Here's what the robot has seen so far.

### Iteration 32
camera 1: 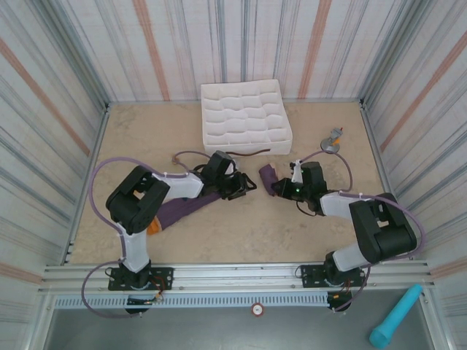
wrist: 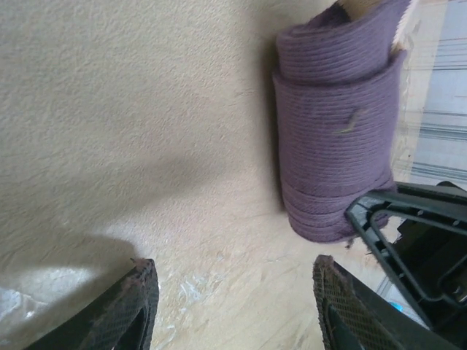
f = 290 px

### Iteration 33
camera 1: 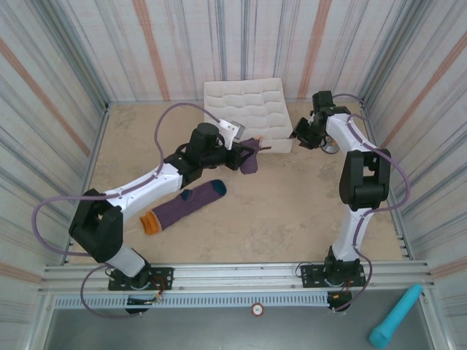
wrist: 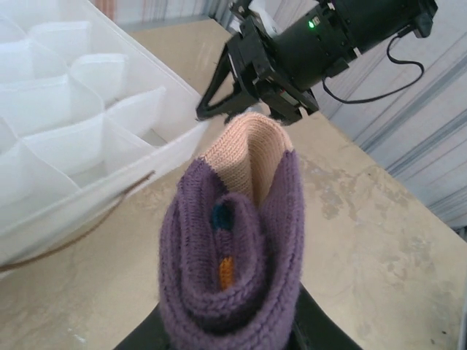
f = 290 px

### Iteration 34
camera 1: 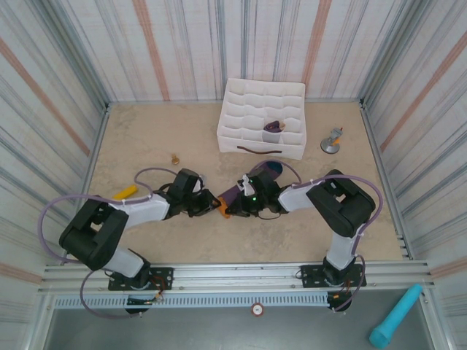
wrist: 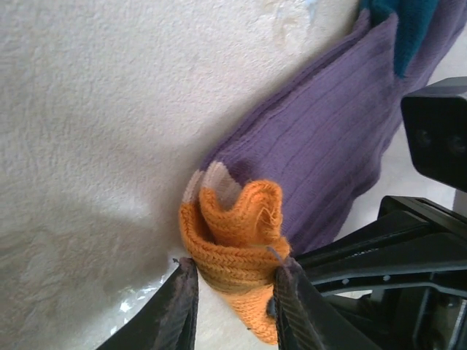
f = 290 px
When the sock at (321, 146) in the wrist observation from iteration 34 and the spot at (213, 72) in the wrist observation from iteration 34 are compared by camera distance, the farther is the sock at (321, 146) in the wrist observation from iteration 34.
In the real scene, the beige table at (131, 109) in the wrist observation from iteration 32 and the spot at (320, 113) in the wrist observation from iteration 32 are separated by 7 centimeters, point to point.
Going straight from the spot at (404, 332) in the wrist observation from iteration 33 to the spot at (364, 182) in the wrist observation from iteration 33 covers 24 centimeters.
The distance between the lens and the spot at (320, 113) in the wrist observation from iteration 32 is 11 centimeters.
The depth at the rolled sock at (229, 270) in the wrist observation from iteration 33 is 7 centimeters.
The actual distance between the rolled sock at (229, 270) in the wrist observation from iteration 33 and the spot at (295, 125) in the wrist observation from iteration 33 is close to 49 centimeters.
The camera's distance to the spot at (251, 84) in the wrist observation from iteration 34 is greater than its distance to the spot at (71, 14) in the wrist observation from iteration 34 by 4 centimeters.
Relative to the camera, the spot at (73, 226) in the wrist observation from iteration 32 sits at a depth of 8 centimeters.
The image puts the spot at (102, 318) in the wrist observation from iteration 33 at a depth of 25 centimeters.
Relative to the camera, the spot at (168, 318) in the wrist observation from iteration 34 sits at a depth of 6 centimeters.
